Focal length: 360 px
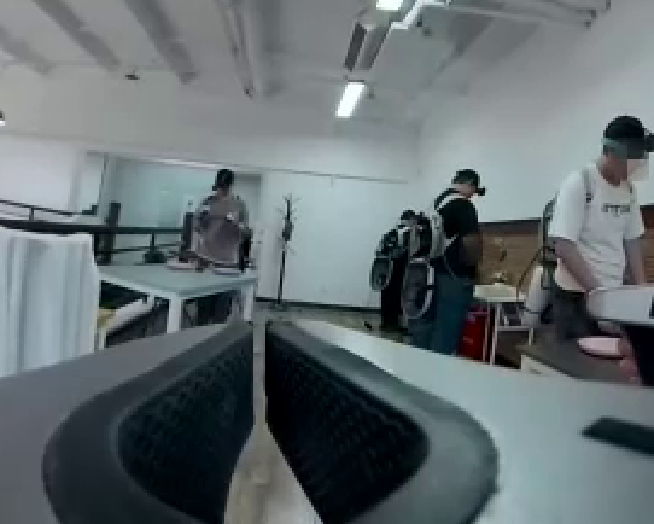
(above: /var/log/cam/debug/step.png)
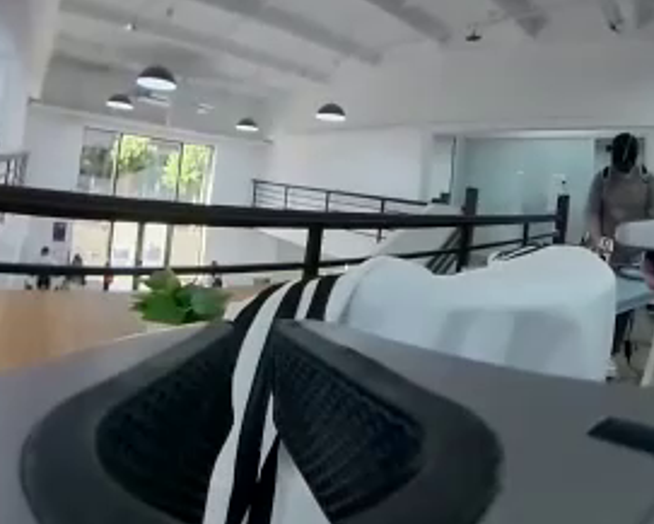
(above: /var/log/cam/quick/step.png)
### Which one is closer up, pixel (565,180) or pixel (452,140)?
pixel (565,180)

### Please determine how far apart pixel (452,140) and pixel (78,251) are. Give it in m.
7.87

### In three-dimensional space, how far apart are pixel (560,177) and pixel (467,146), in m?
1.52

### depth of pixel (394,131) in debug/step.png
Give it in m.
5.84

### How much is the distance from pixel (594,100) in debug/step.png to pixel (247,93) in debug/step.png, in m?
4.77

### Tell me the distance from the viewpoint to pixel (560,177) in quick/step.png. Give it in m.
4.88

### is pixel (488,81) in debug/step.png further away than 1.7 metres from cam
yes

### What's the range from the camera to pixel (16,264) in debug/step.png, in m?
0.50

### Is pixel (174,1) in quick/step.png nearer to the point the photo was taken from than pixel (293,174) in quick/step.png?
yes

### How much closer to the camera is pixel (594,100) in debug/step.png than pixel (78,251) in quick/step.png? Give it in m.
4.68

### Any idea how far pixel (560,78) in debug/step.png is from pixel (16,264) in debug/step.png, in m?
3.74

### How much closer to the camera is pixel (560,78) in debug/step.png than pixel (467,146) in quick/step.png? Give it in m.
2.94

